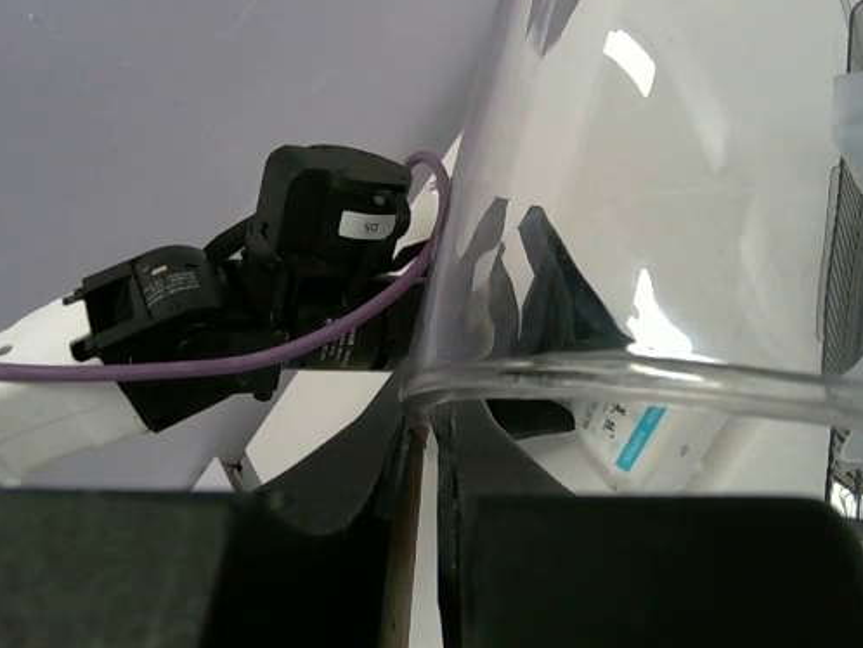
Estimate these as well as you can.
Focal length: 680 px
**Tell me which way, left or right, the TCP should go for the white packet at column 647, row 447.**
right

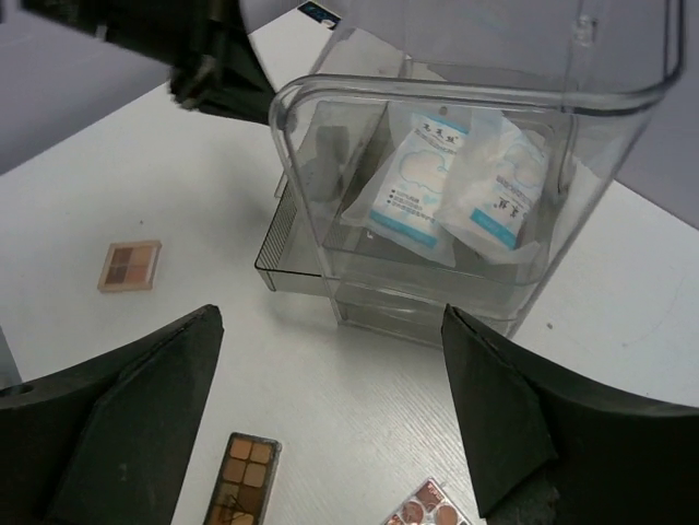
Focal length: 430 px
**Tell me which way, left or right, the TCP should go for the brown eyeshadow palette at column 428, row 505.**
right

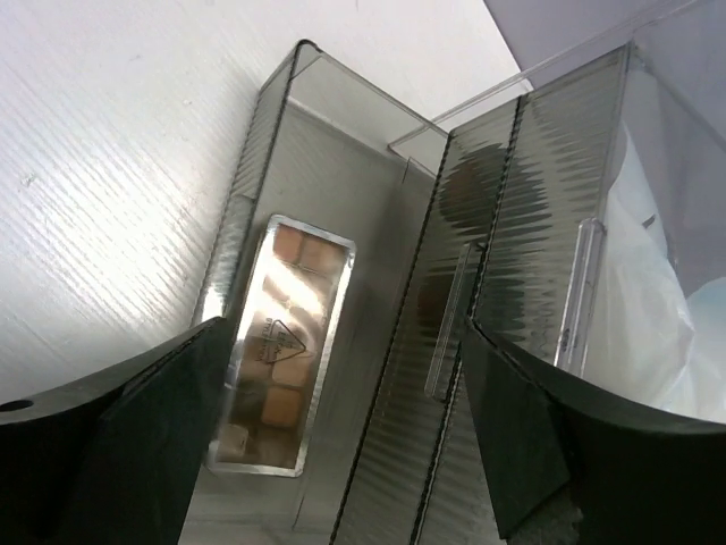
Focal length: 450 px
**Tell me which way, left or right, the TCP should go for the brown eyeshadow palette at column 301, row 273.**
left

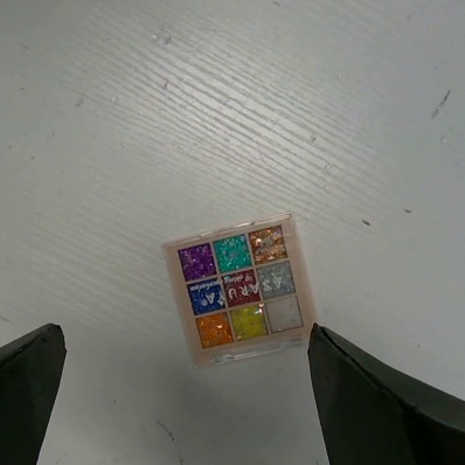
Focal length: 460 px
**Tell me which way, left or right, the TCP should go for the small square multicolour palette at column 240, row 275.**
right

